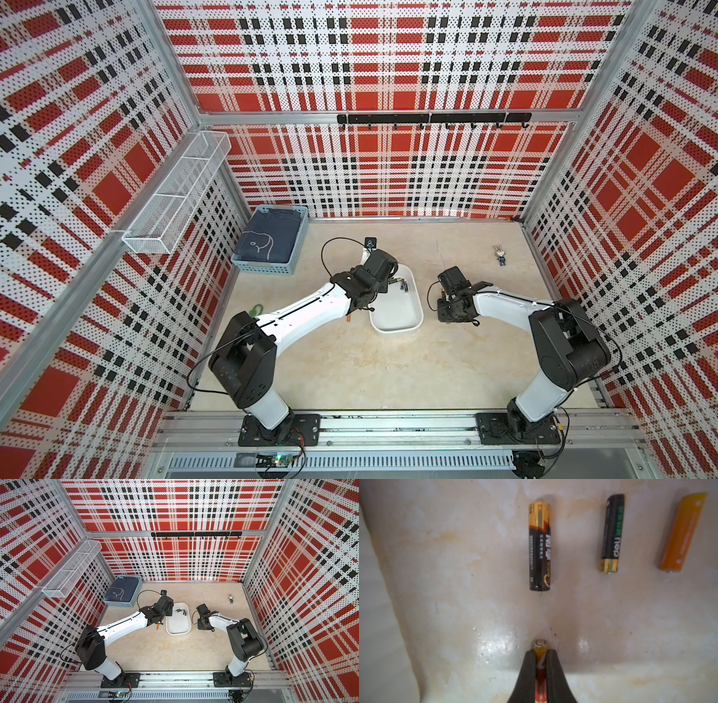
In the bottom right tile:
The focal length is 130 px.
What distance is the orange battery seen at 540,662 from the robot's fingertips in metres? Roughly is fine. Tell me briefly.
Estimated at 0.01 m.

